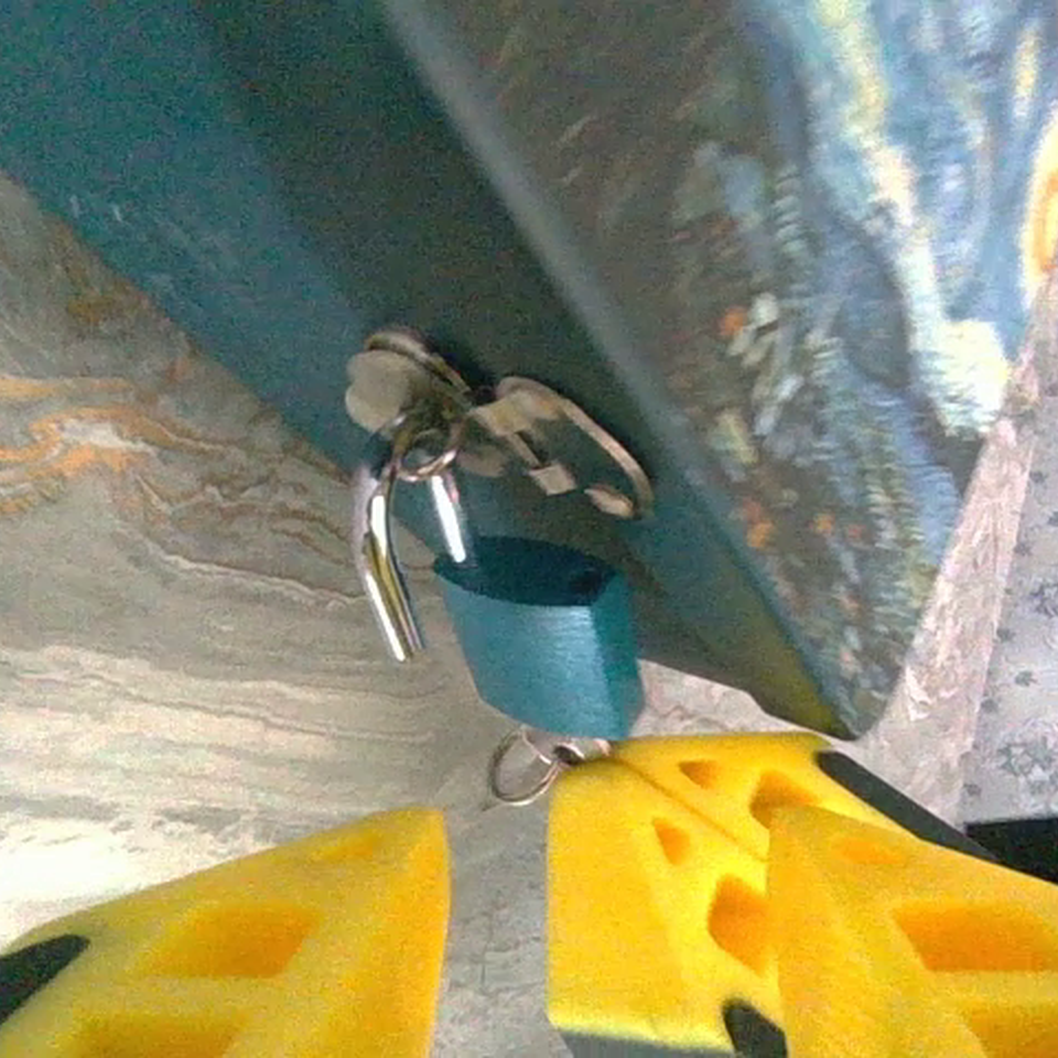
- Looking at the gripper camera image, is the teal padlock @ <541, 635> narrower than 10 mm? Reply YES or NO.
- NO
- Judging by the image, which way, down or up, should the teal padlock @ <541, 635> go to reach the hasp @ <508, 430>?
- up
